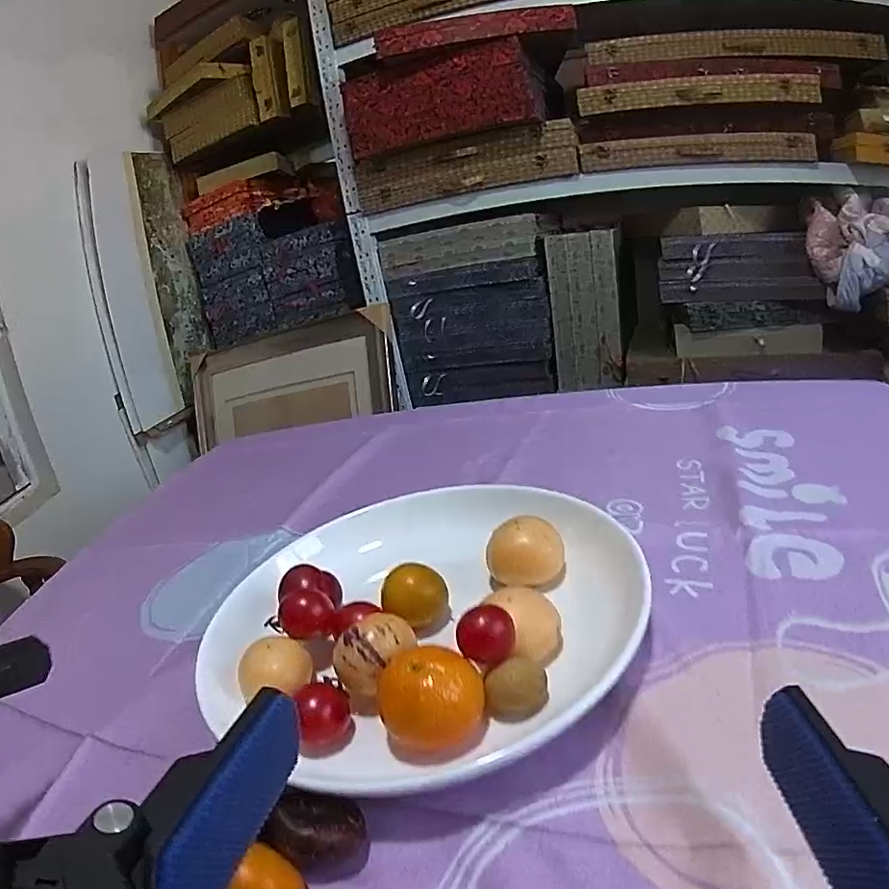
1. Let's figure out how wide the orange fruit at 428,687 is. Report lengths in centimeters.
4.6
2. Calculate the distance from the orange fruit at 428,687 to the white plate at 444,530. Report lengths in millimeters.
188
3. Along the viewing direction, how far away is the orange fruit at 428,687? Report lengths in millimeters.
239
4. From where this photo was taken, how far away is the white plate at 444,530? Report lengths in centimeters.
41.4
